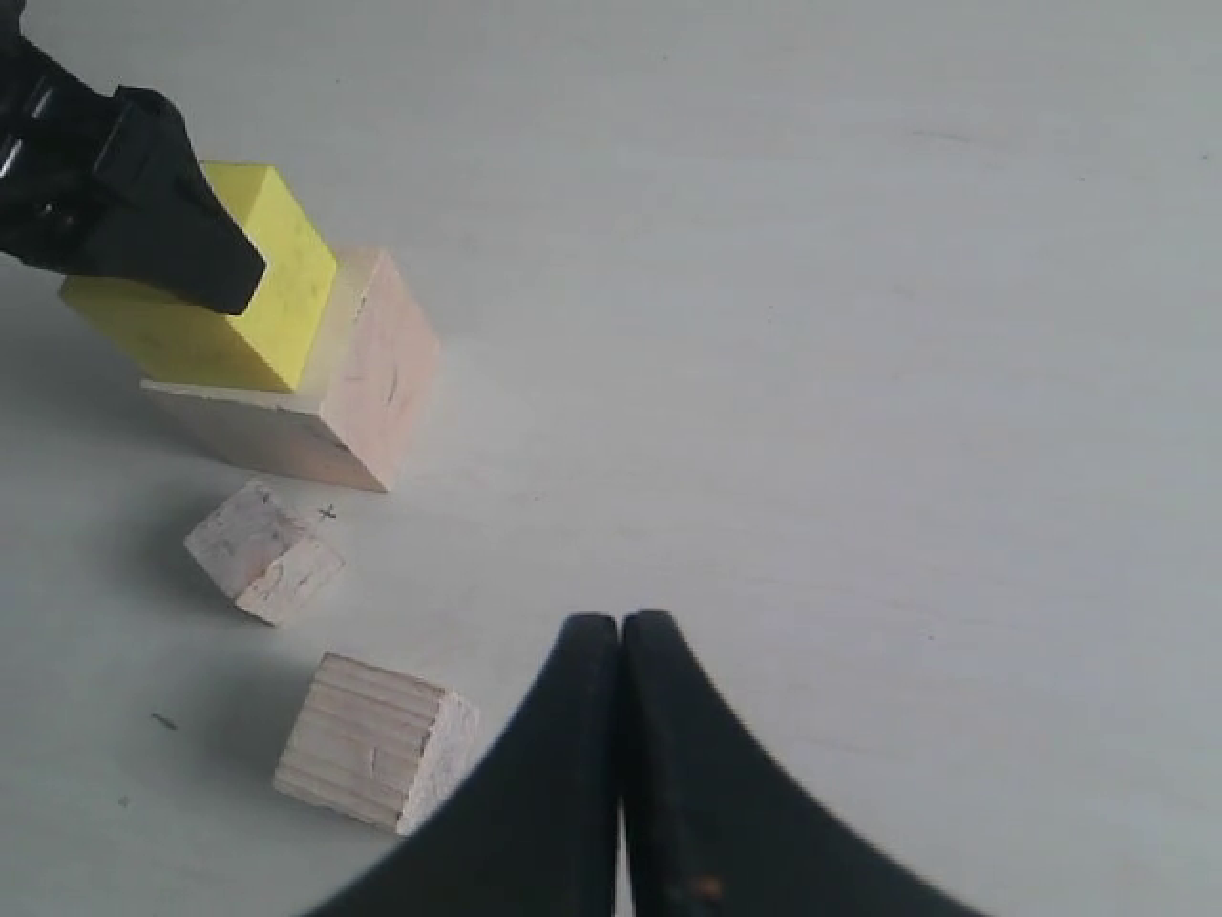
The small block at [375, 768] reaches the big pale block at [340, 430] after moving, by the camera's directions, 26 millimetres left, 117 millimetres up and 48 millimetres forward.
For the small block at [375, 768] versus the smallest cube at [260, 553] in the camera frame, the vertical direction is down.
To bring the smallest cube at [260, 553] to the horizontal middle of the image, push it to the right.
